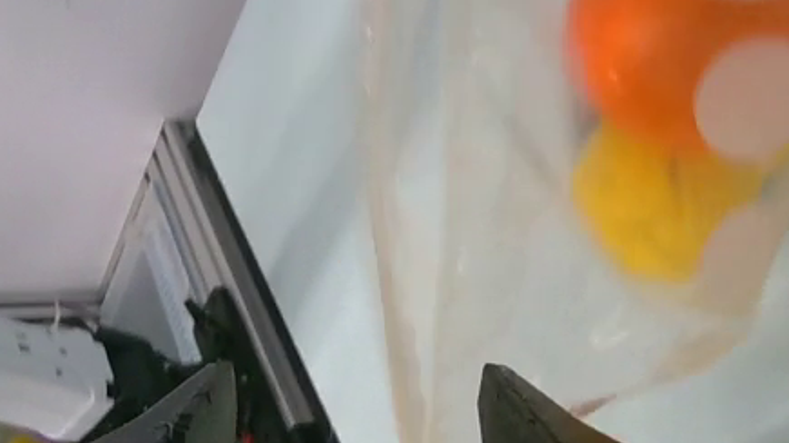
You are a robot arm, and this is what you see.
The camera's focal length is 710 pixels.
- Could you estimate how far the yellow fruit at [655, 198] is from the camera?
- Roughly 23.0 cm.
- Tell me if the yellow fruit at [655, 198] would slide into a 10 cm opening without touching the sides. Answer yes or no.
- Yes.
